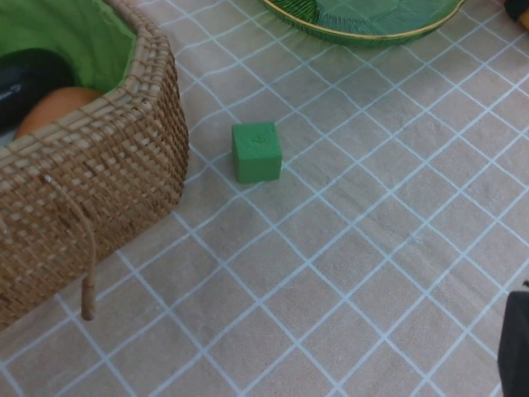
I need the width of the rough green foam cube @ (255, 142). In millimeters, please.

approximately 37 mm

What's the depth to the rough green foam cube @ (255, 142) in millimeters?

approximately 401 mm

